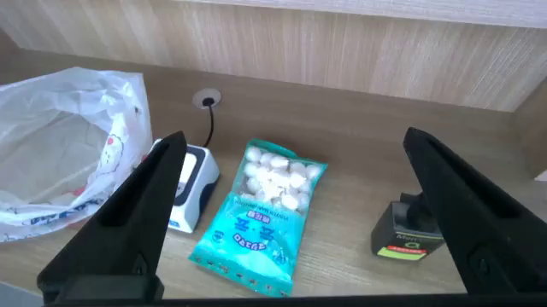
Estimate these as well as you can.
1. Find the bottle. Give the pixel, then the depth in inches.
(408, 234), 11.8 in
